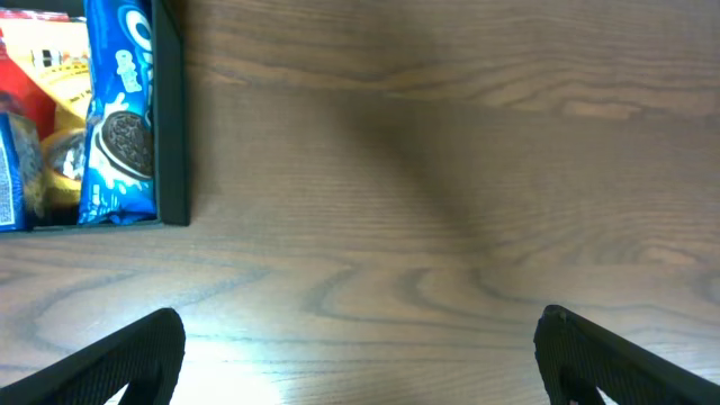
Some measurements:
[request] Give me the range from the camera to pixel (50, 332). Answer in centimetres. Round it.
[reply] About 30 cm
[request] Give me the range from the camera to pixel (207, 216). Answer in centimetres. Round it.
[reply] About 34 cm
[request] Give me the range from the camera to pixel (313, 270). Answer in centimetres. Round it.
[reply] About 35 cm
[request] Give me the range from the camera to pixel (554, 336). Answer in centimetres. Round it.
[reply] About 8 cm
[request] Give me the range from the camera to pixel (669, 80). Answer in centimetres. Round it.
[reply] About 48 cm
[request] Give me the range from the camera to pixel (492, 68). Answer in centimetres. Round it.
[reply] About 42 cm
